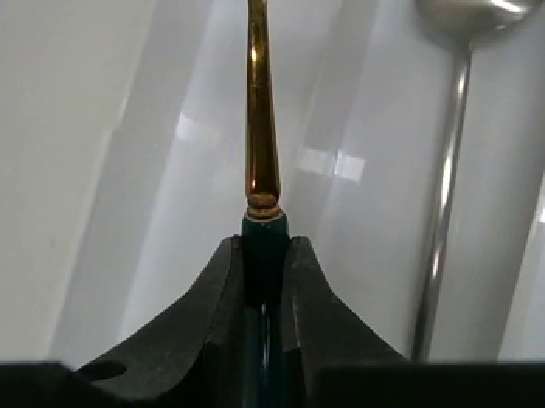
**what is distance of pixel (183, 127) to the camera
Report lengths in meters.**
~0.274 meters

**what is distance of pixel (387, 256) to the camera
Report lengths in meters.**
~0.223 meters

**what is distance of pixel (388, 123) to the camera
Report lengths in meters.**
~0.229 meters

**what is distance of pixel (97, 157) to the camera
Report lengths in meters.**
~0.302 meters

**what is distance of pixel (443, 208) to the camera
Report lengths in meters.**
~0.215 meters

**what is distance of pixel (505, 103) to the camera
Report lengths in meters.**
~0.210 meters

